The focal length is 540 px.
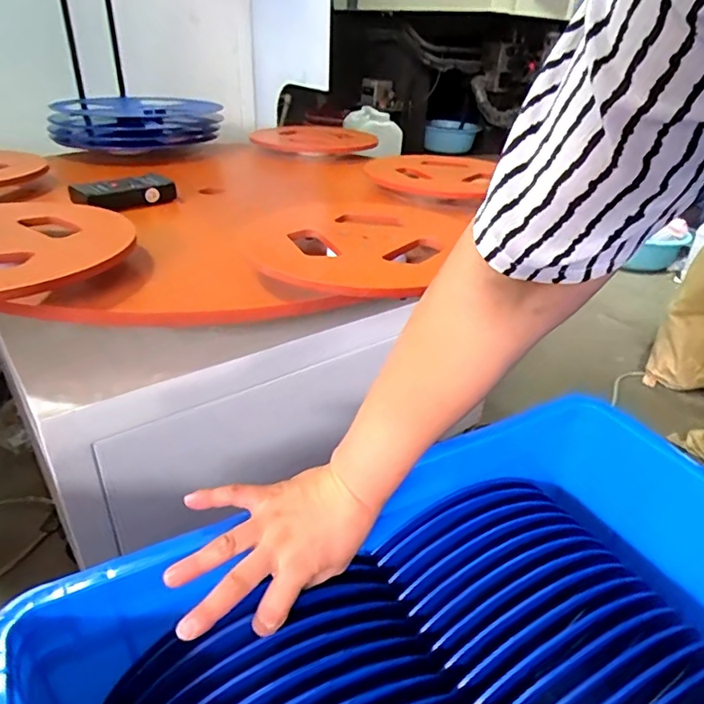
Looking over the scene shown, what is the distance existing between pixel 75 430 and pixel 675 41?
55.0 centimetres

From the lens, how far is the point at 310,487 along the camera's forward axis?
429 millimetres

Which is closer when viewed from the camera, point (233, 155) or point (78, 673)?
point (78, 673)

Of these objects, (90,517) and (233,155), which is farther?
(233,155)

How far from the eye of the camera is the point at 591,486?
1.988 feet

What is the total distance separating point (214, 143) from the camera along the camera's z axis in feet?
3.643

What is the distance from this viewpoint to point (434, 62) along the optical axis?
2.414 m

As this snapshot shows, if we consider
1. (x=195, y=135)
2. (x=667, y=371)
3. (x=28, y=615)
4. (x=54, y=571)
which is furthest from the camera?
(x=667, y=371)

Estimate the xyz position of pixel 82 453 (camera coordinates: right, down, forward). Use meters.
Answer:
(-0.275, 0.103, 0.549)

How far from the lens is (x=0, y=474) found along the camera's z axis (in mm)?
1016

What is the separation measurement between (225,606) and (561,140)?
0.358 m

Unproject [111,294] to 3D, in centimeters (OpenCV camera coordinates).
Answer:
(-23.4, -5.6, 52.4)

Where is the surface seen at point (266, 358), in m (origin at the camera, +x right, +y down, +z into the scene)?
(-0.101, 0.007, 0.639)

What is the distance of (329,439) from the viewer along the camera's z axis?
764mm

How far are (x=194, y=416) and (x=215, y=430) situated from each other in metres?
0.037

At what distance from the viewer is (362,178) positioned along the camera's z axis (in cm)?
90.4

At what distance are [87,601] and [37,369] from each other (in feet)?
0.896

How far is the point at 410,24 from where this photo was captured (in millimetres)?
2339

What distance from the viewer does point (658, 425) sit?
134.6cm

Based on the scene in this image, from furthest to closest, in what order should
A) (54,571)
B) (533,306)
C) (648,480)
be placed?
1. (54,571)
2. (648,480)
3. (533,306)

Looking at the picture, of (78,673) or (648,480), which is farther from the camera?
(648,480)

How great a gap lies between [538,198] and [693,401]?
133.0 cm

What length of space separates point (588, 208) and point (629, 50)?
2.53 inches
